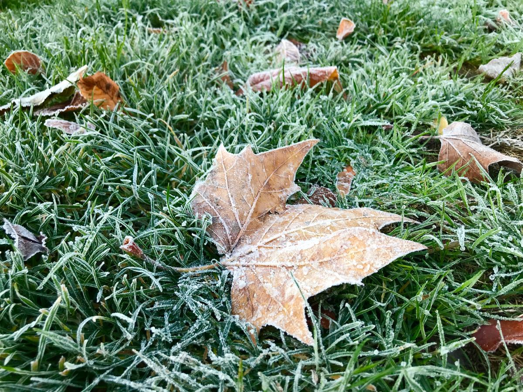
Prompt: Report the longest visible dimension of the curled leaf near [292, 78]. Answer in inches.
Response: About 4.4 inches.

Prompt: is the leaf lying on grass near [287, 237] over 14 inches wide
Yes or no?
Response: No.

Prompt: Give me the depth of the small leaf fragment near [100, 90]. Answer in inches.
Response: About 19.2 inches.

